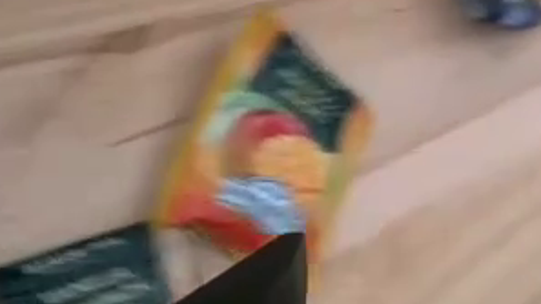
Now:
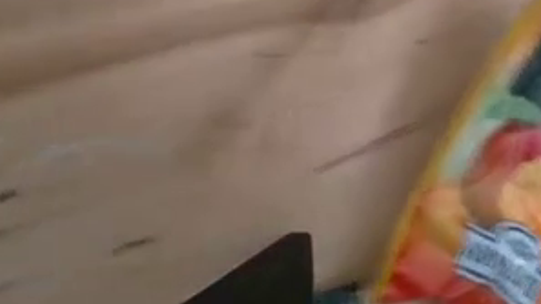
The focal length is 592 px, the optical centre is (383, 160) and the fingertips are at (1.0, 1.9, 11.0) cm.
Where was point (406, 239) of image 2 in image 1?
[178, 186]
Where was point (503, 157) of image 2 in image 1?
[250, 133]
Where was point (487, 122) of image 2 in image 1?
[232, 109]
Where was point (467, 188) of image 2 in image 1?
[222, 152]
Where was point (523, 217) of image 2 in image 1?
[273, 173]
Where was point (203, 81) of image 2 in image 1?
[25, 87]
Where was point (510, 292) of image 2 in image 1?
[271, 221]
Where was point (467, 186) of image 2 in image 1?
[222, 151]
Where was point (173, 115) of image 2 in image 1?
[5, 108]
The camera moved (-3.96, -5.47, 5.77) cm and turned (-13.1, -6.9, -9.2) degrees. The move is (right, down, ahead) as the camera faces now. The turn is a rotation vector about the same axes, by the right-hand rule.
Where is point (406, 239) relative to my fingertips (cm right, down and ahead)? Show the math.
In image 1: (178, 186)
Lens distortion: small
Corrected for the turn = (178, 186) rotated by (13.1, 6.9, 9.2) degrees = (261, 24)
Shift in y = 24 - 239 = -215 px
Pixels from centre = 24 - 160 = -136 px
Depth = (focal length * move down - pixels from centre * move ahead) / shift = (592 * (-5.47) - (-136) * 5.77) / (-215) = (-3238.24 - (-784.72)) / (-215) = -2453.52 / (-215) = 11.4 cm
Right of the camera = (x - centre x) * depth / focal length = (406 - 383) * 11.4 / 592 = 0.4 cm
Down from the camera = (y - centre y) * depth / focal length = (239 - 160) * 11.4 / 592 = 1.5 cm
From the fingertips = (right, down, depth) - fingertips = (0.4, 1.5, 11.4) - (1.0, 1.9, 11.0) = (-0.6, -0.4, 0.4) cm
Between the fingers? maybe
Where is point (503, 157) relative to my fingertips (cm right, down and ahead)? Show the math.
In image 1: (250, 133)
Lens distortion: small
Corrected for the turn = (250, 133) rotated by (13.1, 6.9, 9.2) degrees = (337, -20)
Shift in y = -20 - 157 = -177 px
Pixels from centre = -20 - 160 = -180 px
Depth = (focal length * move down - pixels from centre * move ahead) / shift = (592 * (-5.47) - (-180) * 5.77) / (-177) = (-3238.24 - (-1038.6)) / (-177) = -2199.64 / (-177) = 12.4 cm
Right of the camera = (x - centre x) * depth / focal length = (503 - 383) * 12.4 / 592 = 2.5 cm
Down from the camera = (y - centre y) * depth / focal length = (157 - 160) * 12.4 / 592 = -0.1 cm
From the fingertips = (right, down, depth) - fingertips = (2.5, -0.1, 12.4) - (1.0, 1.9, 11.0) = (1.5, -2.0, 1.4) cm
Between the fingers? no
